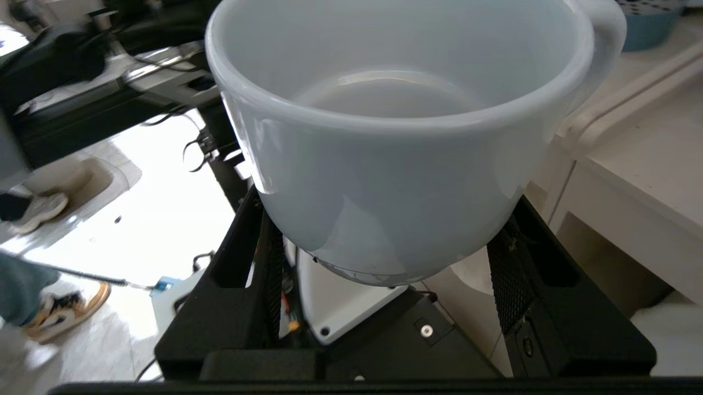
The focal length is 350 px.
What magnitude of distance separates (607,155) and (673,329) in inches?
13.40

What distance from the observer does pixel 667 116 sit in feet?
1.288

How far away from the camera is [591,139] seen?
366 mm

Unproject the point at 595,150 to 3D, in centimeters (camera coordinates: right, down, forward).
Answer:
(25.5, -4.9, 37.3)

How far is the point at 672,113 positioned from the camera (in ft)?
1.291

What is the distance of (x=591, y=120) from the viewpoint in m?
0.375

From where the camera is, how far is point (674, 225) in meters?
0.324

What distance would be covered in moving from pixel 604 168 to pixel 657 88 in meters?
0.120

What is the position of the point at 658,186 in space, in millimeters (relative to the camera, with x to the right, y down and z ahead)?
(294, -10, 340)

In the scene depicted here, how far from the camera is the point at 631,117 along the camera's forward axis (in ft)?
1.230

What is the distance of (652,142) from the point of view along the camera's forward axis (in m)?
0.373

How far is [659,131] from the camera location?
0.382 metres
